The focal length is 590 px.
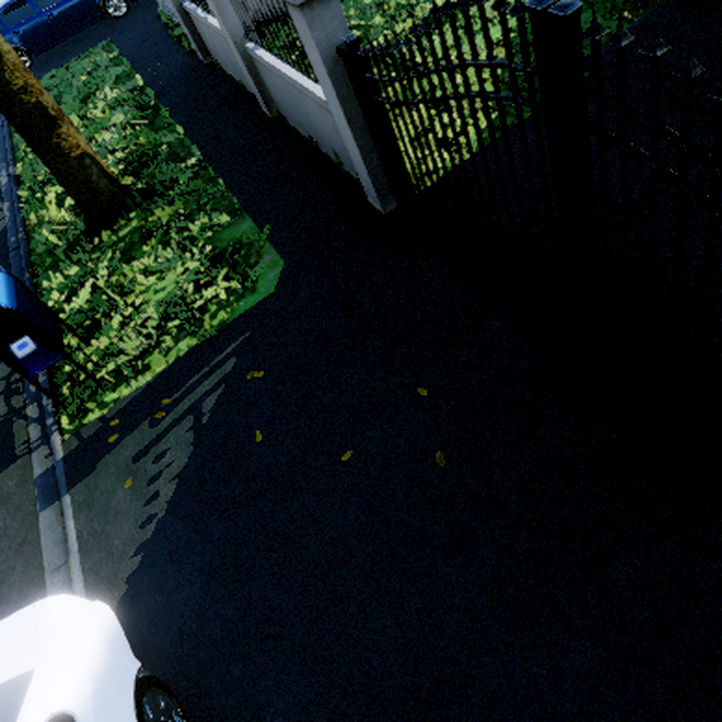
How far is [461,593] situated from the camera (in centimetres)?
396

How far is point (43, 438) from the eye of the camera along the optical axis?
247 inches

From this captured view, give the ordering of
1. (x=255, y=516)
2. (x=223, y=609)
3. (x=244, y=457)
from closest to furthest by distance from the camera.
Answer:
(x=223, y=609)
(x=255, y=516)
(x=244, y=457)

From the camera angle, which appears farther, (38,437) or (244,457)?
(38,437)

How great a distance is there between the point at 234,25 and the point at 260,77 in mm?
785

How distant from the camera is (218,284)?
21.8 feet

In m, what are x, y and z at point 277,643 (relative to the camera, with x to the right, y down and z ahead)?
(-0.53, 1.79, 4.24)

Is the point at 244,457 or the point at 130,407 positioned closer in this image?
the point at 244,457

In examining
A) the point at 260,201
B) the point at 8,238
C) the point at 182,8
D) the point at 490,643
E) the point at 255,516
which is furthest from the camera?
the point at 182,8

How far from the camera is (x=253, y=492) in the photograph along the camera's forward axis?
4.94m

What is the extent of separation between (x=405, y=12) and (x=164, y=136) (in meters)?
4.47

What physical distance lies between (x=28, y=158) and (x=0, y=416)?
6445mm

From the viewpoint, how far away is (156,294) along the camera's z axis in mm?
6940

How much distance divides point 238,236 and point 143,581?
12.3 ft

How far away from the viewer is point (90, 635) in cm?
383

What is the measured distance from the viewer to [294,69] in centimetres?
666

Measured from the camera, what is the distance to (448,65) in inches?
140

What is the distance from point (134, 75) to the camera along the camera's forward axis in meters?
11.5

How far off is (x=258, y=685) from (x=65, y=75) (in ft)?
44.7

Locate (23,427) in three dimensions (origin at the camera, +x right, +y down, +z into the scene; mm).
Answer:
(-3459, 625, 6491)

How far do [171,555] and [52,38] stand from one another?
1462cm

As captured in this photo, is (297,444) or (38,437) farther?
(38,437)

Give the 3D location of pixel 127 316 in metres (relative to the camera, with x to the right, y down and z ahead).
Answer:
(-2.65, -0.56, 6.92)
